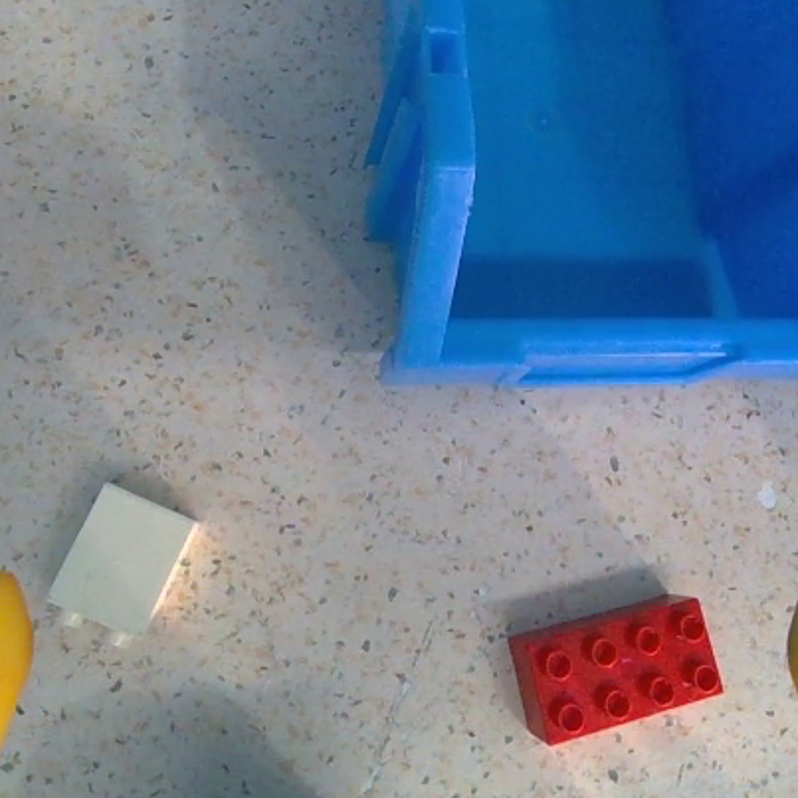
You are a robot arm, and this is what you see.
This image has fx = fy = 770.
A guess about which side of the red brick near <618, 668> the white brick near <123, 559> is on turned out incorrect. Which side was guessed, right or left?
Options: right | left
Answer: right
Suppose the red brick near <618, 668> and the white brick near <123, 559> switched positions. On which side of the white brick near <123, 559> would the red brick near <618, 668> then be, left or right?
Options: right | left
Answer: left
